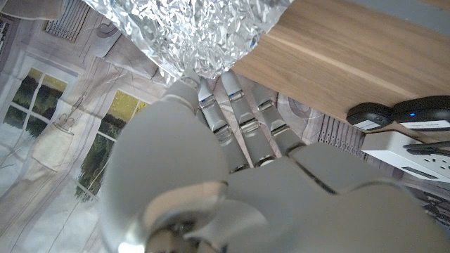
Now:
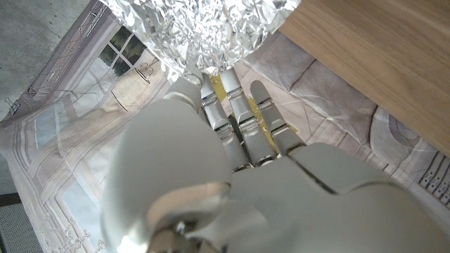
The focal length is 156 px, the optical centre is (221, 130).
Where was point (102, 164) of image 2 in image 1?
[40, 241]
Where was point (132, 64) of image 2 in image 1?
[49, 119]
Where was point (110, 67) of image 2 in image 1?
[23, 130]
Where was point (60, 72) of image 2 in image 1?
out of view
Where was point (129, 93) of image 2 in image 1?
[53, 151]
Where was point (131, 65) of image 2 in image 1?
[48, 120]
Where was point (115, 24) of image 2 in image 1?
[13, 80]
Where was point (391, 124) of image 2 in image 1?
[290, 104]
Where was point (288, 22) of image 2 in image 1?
hidden
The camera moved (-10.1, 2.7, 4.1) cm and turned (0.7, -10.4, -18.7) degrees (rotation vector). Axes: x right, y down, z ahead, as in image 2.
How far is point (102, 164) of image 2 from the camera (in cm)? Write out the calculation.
Match in image 1: (40, 241)
Lens distortion: small, but non-square pixels can throw off triangulation
Depth by eye ≈ 40.6 cm
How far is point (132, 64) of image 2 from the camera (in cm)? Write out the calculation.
Match in image 1: (49, 119)
Lens distortion: small, but non-square pixels can throw off triangulation
Depth by eye ≈ 54.2 cm
